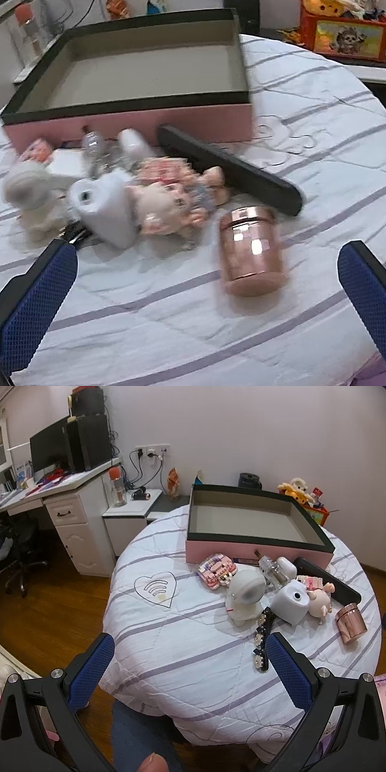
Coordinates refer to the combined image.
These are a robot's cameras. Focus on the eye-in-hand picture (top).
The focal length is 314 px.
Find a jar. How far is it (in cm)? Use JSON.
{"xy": [251, 252], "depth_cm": 19.2}
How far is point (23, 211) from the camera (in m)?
0.241
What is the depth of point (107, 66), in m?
0.452
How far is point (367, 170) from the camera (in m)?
0.274
